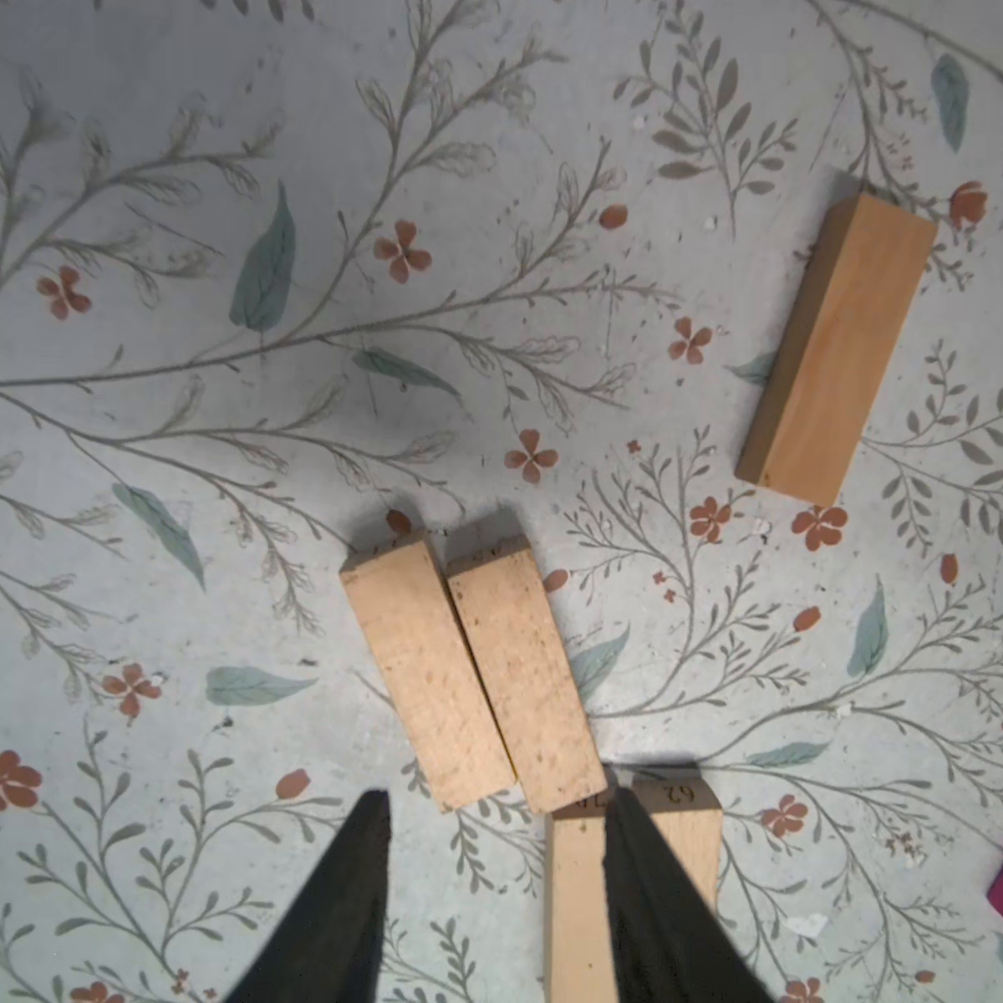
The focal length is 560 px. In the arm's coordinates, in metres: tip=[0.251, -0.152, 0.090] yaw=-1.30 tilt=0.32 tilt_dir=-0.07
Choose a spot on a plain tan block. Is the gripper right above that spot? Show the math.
Plain tan block: at (401, 603)
Where the gripper would land: (467, 656)
Gap right in the image ≈ -0.018 m
Gap up in the image ≈ 0.014 m
Image right, in the arm's axes = (cos(yaw), sin(yaw)) = (cos(-1.30), sin(-1.30)) = (0.267, -0.964)
Image up, in the arm's axes = (-sin(yaw), cos(yaw)) = (0.964, 0.267)
Move = gap right * image right + gap up * image up = -0.018 * (0.267, -0.964) + 0.014 * (0.964, 0.267) = (0.009, 0.021) m
Goal = tip + move = (0.251, -0.152) + (0.009, 0.021) = (0.260, -0.131) m
Length of the move = sqrt(0.009^2 + 0.021^2) = 0.023 m
Lined up (within 0.02 m)? 0.023 >= 0.02, so no
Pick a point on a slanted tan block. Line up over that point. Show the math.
Slanted tan block: at (863, 273)
Where the gripper would land: (467, 656)
Gap right in the image ≈ 0.104 m
Gap up in the image ≈ 0.096 m
Image right, in the arm's axes = (cos(yaw), sin(yaw)) = (cos(-1.30), sin(-1.30)) = (0.267, -0.964)
Image up, in the arm's axes = (-sin(yaw), cos(yaw)) = (0.964, 0.267)
Move = gap right * image right + gap up * image up = 0.104 * (0.267, -0.964) + 0.096 * (0.964, 0.267) = (0.120, -0.075) m
Goal = tip + move = (0.251, -0.152) + (0.120, -0.075) = (0.371, -0.227) m
Length of the move = sqrt(0.120^2 + (-0.075)^2) = 0.142 m
Lined up already (within 0.02 m)? 0.142 >= 0.02, so no
